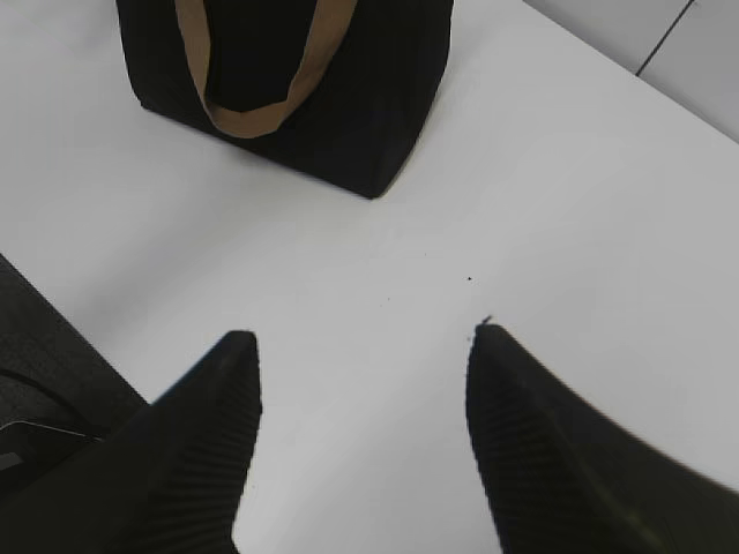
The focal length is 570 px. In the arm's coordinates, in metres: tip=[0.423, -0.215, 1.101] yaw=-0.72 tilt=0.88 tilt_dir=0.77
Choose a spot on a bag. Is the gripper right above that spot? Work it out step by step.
Bag: pixel (348, 104)
Spot straight below the gripper: (317, 485)
Offset right in the picture ≈ 0.015 m
Offset up in the picture ≈ 0.273 m
Picture right, in the arm's axes = (cos(yaw), sin(yaw)) = (cos(-0.72), sin(-0.72)) = (0.752, -0.659)
Picture up, in the arm's axes = (-sin(yaw), cos(yaw)) = (0.659, 0.752)
Move = offset right × picture right + offset up × picture up = 0.015 × (0.752, -0.659) + 0.273 × (0.659, 0.752) = (0.191, 0.195) m
New position = tip + move = (0.423, -0.215) + (0.191, 0.195) = (0.614, -0.020) m
Length of the move = √(0.191² + 0.195²) = 0.273 m
Lined up (within 0.02 m)? 0.273 ≥ 0.02, so no
